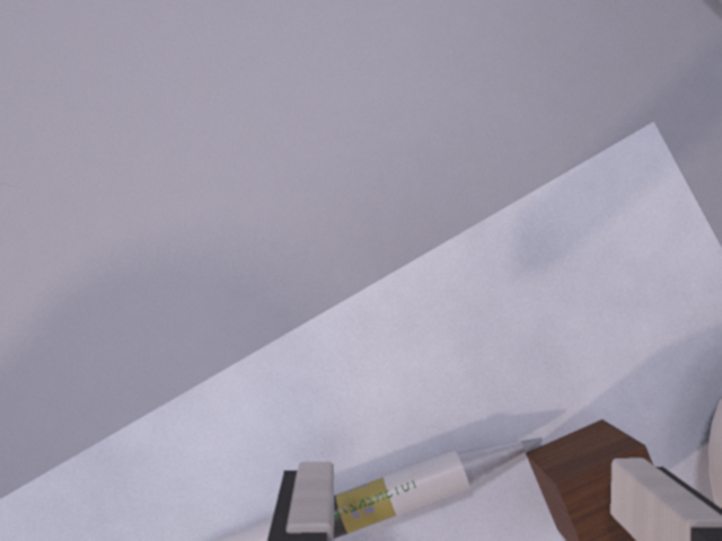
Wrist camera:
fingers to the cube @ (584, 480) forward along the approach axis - 2.0 cm
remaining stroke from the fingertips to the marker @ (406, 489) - 3.4 cm
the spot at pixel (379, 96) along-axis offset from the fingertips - 4.9 cm
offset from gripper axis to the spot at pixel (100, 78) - Left 10.6 cm and up 11.1 cm
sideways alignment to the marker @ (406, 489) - Left 1.3 cm
